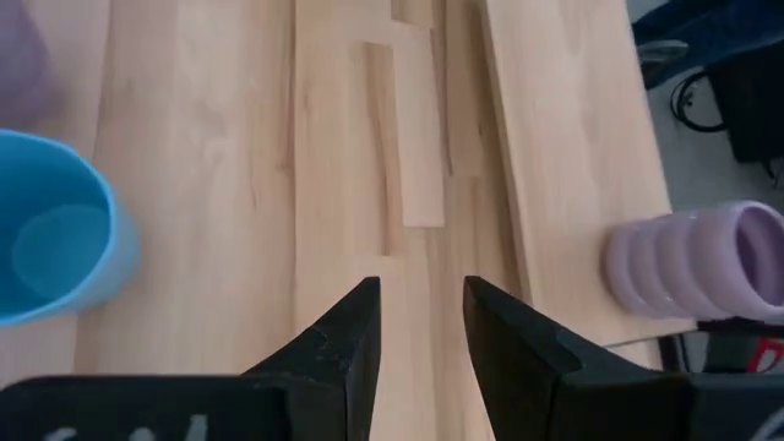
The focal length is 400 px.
**Seen from the wrist camera, if the arm fetches the lilac ribbed mug at column 692, row 262 and brings it back to the gripper's starting point, is the trip out a move to the left?**
no

**If the lilac ribbed mug at column 692, row 262 were shoved to the left across the picture, would it head toward the middle or the edge?**
the middle

**Relative to the blue mug at column 69, row 238, is steering to the left a move toward or away from it?**
toward

